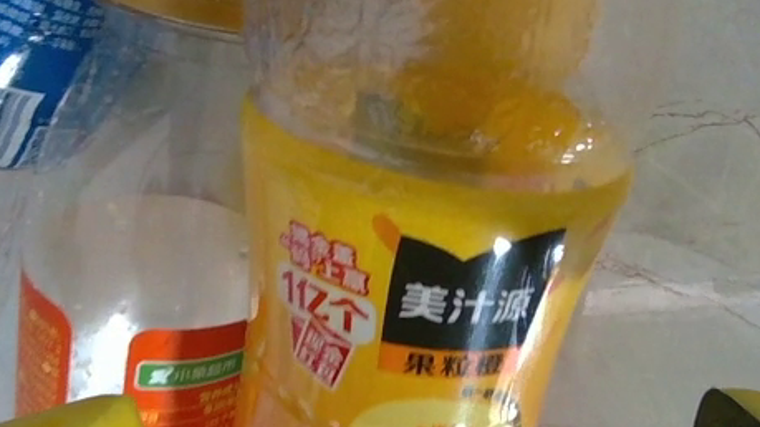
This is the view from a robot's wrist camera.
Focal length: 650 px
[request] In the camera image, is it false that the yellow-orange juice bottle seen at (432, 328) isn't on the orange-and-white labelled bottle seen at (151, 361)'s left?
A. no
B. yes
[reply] A. no
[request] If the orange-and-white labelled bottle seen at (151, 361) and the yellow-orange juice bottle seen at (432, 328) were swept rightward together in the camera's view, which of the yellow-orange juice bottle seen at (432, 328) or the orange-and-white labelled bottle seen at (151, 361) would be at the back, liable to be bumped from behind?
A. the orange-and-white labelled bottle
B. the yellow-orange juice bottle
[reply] A. the orange-and-white labelled bottle
